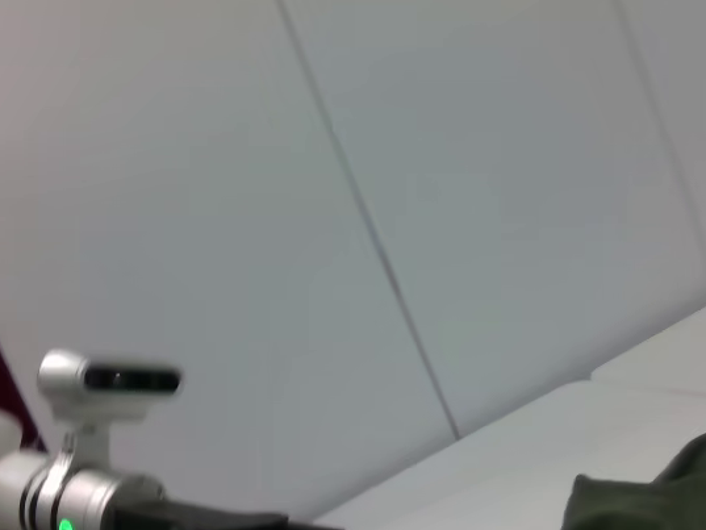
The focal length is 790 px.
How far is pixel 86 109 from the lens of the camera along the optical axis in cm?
82.8

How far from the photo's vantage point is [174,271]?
2.797ft

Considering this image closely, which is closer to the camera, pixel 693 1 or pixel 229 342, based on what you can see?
pixel 229 342

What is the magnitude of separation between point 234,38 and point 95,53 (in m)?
0.15

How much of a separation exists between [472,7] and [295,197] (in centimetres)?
31.6

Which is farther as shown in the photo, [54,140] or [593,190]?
[593,190]

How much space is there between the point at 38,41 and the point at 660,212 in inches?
29.92

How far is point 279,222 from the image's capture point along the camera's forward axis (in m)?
0.89

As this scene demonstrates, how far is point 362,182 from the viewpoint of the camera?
91.7cm

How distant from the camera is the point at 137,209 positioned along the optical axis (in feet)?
2.76

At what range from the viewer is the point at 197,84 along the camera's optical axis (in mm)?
862

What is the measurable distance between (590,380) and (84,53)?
26.15 inches

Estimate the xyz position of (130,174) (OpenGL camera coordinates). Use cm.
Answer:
(-23.4, 9.6, -84.1)

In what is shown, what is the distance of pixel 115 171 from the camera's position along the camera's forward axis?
836 mm

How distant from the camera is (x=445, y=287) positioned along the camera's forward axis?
3.102 feet

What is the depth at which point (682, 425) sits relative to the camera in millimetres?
709

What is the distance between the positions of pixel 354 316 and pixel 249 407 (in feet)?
0.51

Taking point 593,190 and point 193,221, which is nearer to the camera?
point 193,221

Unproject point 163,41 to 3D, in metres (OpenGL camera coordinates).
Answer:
(-0.201, 0.237, -0.852)

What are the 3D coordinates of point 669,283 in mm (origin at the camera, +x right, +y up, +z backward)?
(405, -24, -1032)

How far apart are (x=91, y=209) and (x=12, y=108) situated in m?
0.12
